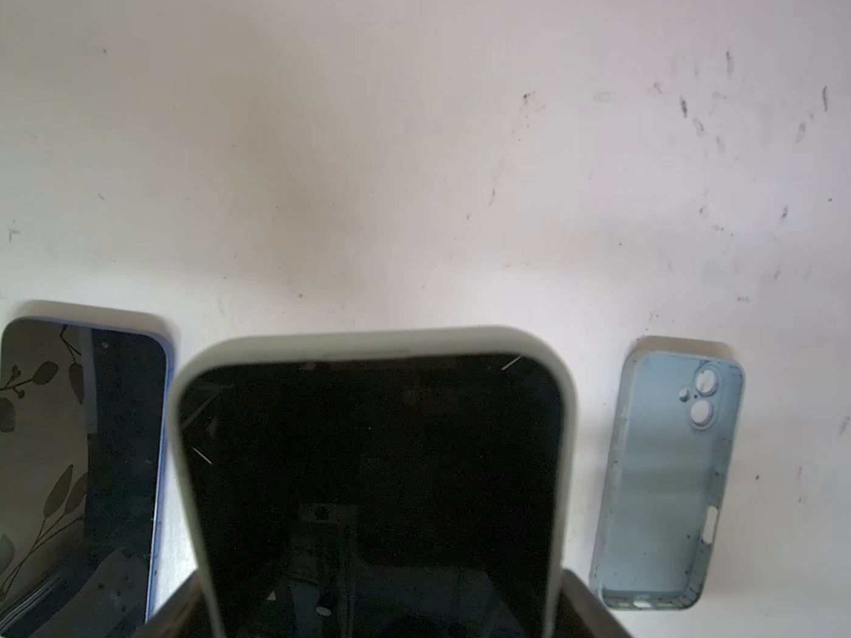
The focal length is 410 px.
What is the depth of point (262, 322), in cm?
20.6
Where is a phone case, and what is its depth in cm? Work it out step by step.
Position in the image: (678, 404)
Edges: (645, 608), (687, 354)
Span in pixels = sqrt((687 - 645)^2 + (608 - 354)^2) = 257 px
Real span ≈ 15.2 cm
Depth = focal length * real span / span in pixels = 410 * 15.2 / 257 = 24.2 cm
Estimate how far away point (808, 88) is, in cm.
24.4
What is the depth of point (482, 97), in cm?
21.4
